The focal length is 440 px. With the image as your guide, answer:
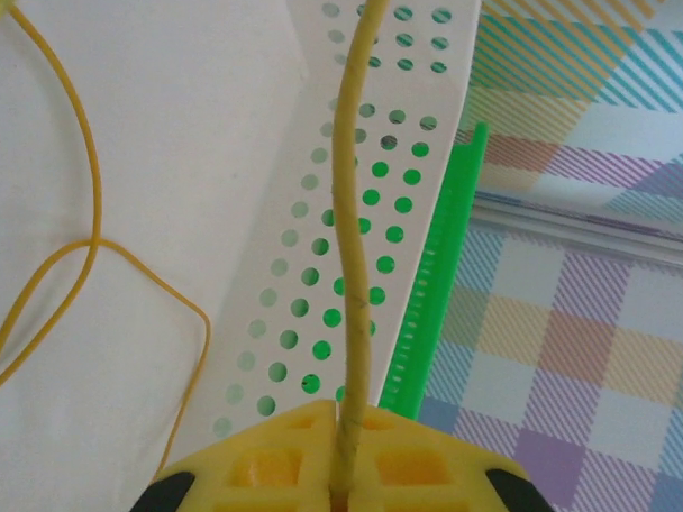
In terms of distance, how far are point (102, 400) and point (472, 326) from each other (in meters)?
0.60

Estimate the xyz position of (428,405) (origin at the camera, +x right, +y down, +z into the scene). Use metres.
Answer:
(0.132, 0.228, 0.670)

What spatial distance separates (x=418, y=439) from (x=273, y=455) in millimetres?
24

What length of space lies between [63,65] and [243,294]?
0.398ft

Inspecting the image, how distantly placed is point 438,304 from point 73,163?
0.22 m

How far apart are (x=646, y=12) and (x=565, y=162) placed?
0.758 ft

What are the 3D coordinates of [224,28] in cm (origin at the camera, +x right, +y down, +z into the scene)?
(-4.1, -7.9, 15.1)

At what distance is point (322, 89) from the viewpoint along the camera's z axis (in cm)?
22.0

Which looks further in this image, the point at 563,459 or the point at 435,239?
the point at 563,459

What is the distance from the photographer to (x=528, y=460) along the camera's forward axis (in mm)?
632

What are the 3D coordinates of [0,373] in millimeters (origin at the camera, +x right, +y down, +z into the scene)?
(-83, 29, 105)

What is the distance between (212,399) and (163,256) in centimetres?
7.7

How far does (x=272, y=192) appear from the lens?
0.21m

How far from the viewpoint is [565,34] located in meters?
0.26

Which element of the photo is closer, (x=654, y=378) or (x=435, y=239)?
(x=435, y=239)

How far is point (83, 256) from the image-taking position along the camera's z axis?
0.391ft

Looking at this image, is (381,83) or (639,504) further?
(639,504)

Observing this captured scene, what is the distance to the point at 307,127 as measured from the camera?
0.22 metres

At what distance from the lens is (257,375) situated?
0.20 metres

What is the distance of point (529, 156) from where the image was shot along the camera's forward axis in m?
0.45

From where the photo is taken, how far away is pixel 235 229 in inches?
7.66

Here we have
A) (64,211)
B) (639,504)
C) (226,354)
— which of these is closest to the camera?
(64,211)

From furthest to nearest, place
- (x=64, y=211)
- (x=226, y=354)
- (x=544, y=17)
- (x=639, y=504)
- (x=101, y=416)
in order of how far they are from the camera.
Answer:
(x=639, y=504) > (x=544, y=17) > (x=226, y=354) > (x=101, y=416) > (x=64, y=211)
